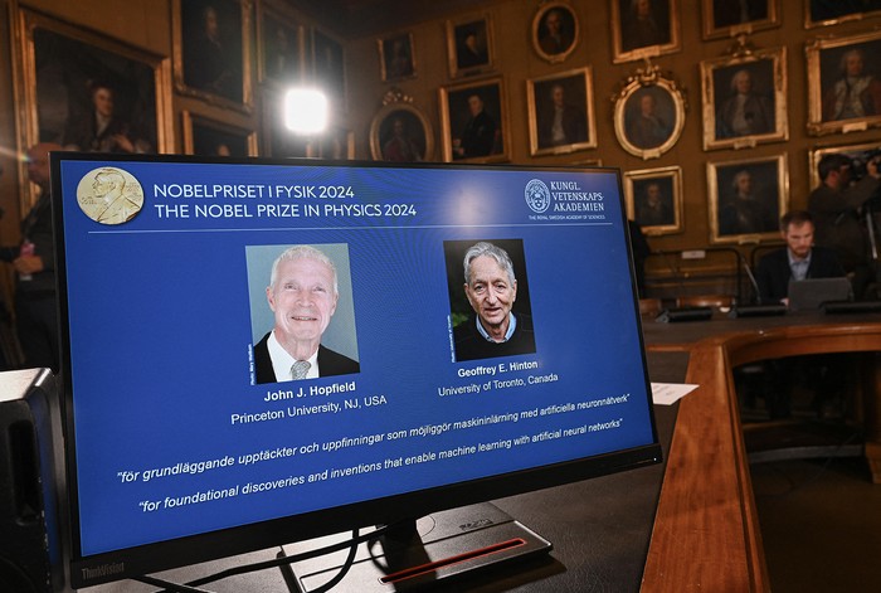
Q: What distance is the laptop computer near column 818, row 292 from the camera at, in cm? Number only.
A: 460.6
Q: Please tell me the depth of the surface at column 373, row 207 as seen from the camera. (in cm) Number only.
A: 200.2
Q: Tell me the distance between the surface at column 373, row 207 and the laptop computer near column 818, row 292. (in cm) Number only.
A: 336.3
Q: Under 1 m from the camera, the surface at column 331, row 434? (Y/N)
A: N
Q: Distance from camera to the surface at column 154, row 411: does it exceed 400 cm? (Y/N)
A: N
